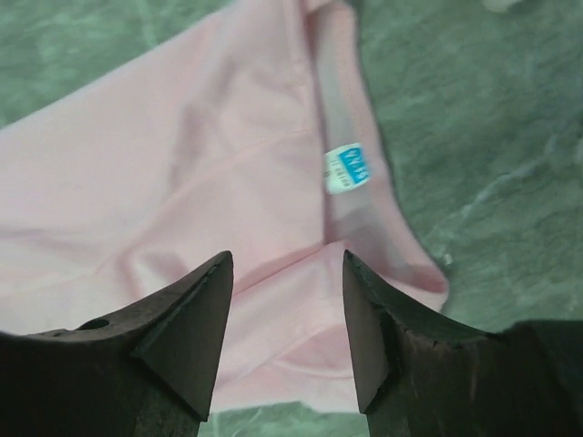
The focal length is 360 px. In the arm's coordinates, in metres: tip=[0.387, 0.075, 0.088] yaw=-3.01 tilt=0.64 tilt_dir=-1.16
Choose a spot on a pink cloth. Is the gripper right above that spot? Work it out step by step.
Pink cloth: at (180, 159)
Where the gripper would land: (316, 213)
Error right in the image ≈ -0.090 m
Error up in the image ≈ 0.032 m
Image right, in the arm's axes = (cos(yaw), sin(yaw)) = (cos(-3.01), sin(-3.01)) = (-0.991, -0.131)
Image up, in the arm's axes = (-sin(yaw), cos(yaw)) = (0.131, -0.991)
Move = error right · image right + error up · image up = -0.090 · (-0.991, -0.131) + 0.032 · (0.131, -0.991) = (0.093, -0.020) m
Target = tip + move = (0.387, 0.075) + (0.093, -0.020) = (0.480, 0.055) m
Distance to move = √(0.093² + (-0.020)²) = 0.095 m
Lined up (within 0.02 m)? 0.095 ≥ 0.02, so no
